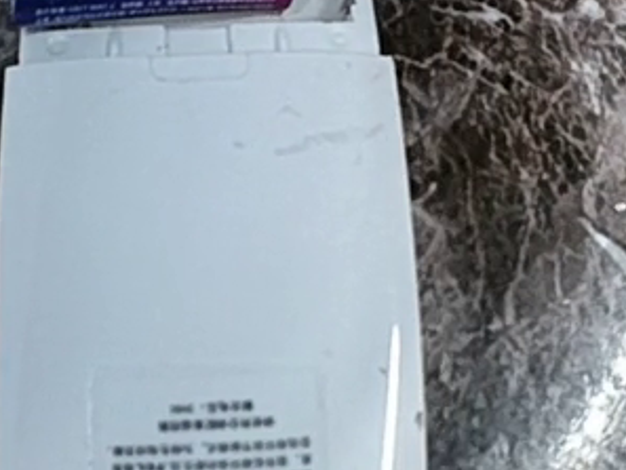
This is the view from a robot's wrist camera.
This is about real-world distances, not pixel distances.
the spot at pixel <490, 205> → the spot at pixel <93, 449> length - 70 mm
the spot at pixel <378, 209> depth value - 93 mm
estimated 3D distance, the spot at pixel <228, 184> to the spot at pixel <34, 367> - 33 mm
